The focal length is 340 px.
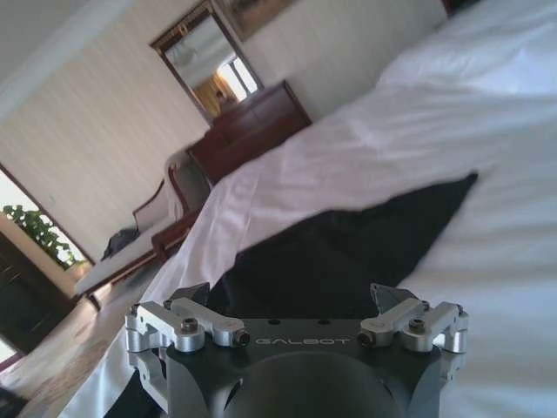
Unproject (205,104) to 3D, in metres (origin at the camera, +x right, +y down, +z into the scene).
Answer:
(-0.695, -1.090, 3.461)

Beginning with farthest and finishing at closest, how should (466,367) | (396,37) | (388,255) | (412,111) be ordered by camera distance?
1. (396,37)
2. (412,111)
3. (388,255)
4. (466,367)

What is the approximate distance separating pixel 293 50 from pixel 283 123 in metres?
0.775

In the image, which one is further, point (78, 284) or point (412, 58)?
point (78, 284)

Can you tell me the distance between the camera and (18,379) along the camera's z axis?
130.01 inches

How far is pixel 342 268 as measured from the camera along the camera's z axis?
0.480 metres

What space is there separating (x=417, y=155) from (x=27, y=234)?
5386mm

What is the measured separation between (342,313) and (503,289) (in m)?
0.169

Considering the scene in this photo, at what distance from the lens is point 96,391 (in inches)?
23.79

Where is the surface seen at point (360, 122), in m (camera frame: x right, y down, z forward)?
(0.286, -0.295, 1.128)

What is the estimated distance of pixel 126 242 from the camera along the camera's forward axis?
148.19 inches

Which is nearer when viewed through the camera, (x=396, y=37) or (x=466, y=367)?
(x=466, y=367)

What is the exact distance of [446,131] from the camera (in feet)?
2.240

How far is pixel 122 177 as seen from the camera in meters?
3.838

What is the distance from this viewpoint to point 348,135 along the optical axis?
1090mm

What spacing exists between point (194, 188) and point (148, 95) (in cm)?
110.5

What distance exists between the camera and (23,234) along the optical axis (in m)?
4.566

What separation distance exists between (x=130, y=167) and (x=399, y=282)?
151.80 inches

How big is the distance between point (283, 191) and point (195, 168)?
264.1 cm

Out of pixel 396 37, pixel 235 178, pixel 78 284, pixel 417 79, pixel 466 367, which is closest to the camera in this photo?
pixel 466 367

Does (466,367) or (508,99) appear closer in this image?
(466,367)

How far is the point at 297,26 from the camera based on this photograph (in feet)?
10.435

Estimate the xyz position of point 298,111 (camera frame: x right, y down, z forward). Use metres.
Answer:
(0.219, -0.892, 3.033)
